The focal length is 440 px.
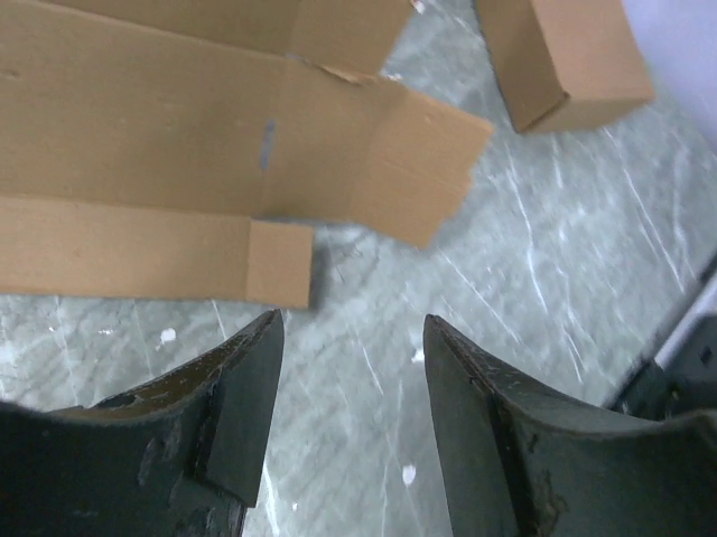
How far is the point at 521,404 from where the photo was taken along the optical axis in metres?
0.071

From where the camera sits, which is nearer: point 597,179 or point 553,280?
point 553,280

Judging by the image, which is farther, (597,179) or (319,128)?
(597,179)

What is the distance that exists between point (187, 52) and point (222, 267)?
0.354ft

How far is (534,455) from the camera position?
0.199 ft

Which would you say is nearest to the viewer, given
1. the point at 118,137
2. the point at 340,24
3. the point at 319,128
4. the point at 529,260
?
the point at 340,24

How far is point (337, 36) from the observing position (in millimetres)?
164

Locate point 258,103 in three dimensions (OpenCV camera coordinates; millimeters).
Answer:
(-42, -72, 186)

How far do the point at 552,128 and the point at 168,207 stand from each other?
28.8cm

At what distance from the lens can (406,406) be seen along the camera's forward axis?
0.876ft

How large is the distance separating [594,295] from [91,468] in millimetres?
357

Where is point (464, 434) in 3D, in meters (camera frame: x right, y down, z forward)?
(0.023, 0.035, 0.094)

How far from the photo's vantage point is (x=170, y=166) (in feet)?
0.661

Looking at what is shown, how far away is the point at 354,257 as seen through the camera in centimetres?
27.6

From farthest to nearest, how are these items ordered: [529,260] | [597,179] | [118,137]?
[597,179], [529,260], [118,137]

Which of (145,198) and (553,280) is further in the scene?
(553,280)

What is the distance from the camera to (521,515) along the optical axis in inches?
2.65

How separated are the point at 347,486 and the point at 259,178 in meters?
0.176

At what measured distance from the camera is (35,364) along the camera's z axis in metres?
0.211

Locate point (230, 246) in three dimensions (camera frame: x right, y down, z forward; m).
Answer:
(-0.067, -0.013, 0.233)

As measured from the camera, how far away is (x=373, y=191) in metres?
0.247

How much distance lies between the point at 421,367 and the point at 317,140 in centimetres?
15.1

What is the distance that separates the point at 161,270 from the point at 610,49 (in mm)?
345
